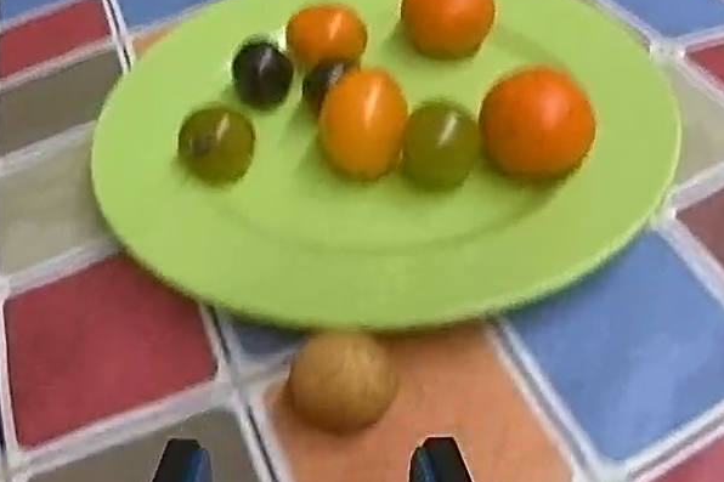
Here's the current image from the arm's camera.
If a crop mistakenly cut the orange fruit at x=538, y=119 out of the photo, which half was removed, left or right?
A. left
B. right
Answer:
B
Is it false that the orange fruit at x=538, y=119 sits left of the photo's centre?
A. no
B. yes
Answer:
B
